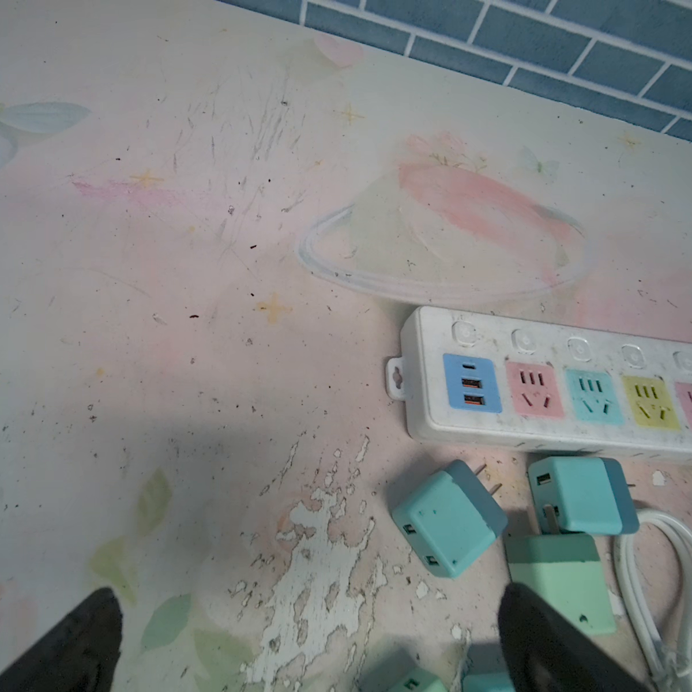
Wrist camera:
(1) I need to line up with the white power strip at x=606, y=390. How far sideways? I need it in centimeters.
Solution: Best guess: 20.0cm to the right.
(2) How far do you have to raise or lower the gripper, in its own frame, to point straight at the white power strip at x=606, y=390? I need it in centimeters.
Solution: It's 3.3cm down in the gripper's frame.
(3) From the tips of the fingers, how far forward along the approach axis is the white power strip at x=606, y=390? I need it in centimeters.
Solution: The white power strip at x=606, y=390 is 16.0cm ahead.
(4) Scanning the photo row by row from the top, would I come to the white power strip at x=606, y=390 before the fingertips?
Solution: Yes.
